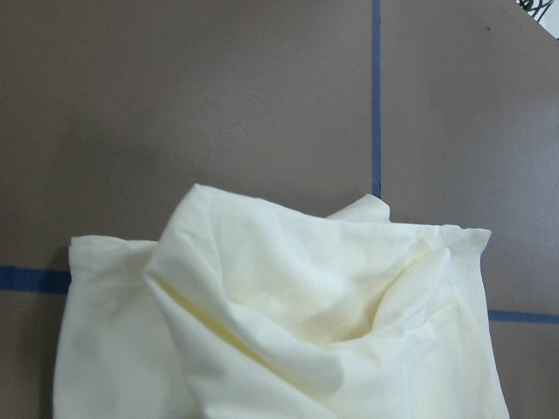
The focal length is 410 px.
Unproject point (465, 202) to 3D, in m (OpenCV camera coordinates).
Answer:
(0.172, -0.008, 0.377)

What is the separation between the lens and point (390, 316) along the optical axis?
26.9 centimetres

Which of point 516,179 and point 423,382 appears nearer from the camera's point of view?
point 423,382

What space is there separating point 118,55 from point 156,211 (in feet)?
0.271

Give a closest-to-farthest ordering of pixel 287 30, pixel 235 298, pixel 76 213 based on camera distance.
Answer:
pixel 76 213 → pixel 235 298 → pixel 287 30

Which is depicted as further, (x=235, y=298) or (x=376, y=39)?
(x=376, y=39)

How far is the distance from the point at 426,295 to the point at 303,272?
11.3 cm

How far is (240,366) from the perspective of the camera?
19.1 cm

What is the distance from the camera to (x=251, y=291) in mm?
213

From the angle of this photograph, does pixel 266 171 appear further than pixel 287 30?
No

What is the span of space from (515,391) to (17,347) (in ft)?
1.312

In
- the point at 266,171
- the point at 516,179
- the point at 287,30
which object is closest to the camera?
the point at 266,171

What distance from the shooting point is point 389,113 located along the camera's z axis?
1.093 ft

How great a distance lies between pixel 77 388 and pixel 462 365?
27.6 cm

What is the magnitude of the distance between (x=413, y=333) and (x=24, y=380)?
233mm

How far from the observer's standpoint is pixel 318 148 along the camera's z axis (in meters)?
0.280

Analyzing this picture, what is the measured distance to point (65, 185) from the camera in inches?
7.21

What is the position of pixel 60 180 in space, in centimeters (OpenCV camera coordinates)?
(-9.8, -1.4, 18.2)

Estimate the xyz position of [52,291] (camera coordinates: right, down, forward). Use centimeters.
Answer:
(-9.7, 3.4, 17.3)

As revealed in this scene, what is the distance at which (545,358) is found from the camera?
0.415 m

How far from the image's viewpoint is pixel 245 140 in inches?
9.63

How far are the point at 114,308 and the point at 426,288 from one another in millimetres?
212

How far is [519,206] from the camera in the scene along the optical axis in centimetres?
43.8
